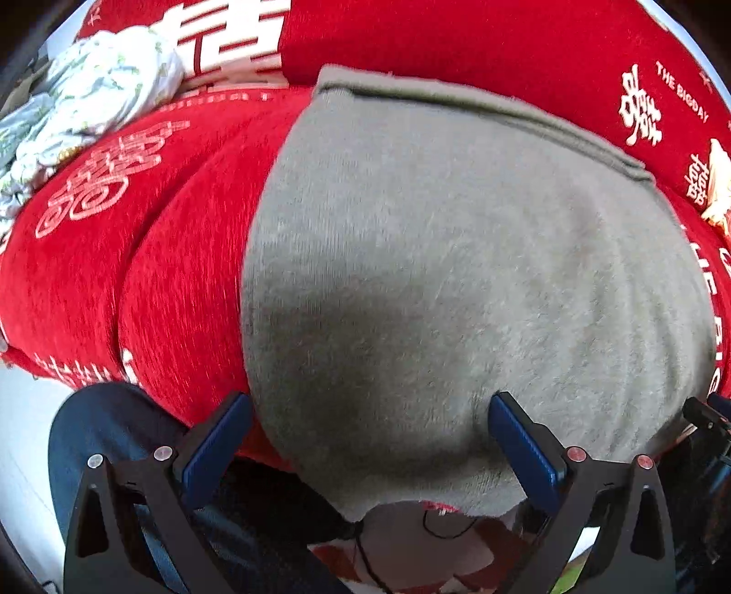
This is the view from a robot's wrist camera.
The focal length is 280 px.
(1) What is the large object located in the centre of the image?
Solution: It is a piece of grey fabric that appears to be a folded garment.
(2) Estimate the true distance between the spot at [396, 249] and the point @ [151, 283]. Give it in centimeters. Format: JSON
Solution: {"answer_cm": 13.7}
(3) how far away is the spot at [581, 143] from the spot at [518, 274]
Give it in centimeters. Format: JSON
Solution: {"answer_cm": 23.0}
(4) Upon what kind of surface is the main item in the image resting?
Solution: It is resting on a soft, red, cushioned surface decorated with white characters and lettering.
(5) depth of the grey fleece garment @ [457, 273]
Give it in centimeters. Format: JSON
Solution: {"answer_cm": 11.0}
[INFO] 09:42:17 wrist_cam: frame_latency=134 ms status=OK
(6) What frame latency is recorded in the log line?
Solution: The recorded frame latency is 134 ms.
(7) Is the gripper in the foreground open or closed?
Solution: The gripper is open, with its two fingers spread apart.
